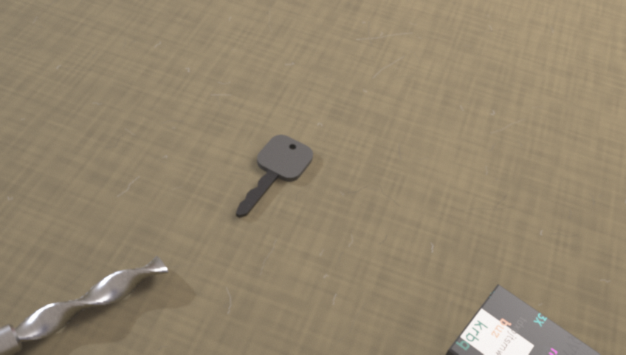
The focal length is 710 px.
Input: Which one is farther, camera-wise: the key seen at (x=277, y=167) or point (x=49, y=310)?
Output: the key seen at (x=277, y=167)
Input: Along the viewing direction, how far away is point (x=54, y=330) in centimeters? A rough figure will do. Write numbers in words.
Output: thirty centimetres
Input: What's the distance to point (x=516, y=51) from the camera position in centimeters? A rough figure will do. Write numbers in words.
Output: forty-five centimetres
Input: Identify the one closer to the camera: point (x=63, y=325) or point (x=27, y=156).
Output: point (x=63, y=325)
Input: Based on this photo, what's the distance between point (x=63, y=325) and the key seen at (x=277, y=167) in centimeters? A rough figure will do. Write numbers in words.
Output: thirteen centimetres
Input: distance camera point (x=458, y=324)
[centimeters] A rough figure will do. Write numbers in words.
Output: thirty-two centimetres
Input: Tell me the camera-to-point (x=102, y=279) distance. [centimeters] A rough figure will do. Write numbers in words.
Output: thirty-one centimetres
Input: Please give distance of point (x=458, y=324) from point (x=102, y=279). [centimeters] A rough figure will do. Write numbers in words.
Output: sixteen centimetres
